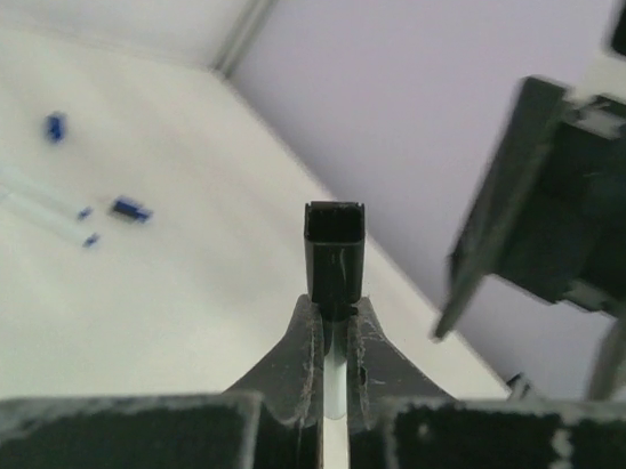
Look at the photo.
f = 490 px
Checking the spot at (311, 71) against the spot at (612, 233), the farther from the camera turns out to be the spot at (311, 71).
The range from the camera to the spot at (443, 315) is 197 millimetres.
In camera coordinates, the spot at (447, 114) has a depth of 714 millimetres.
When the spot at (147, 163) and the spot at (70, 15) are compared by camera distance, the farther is the spot at (70, 15).
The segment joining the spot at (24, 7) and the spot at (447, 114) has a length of 557 millimetres.
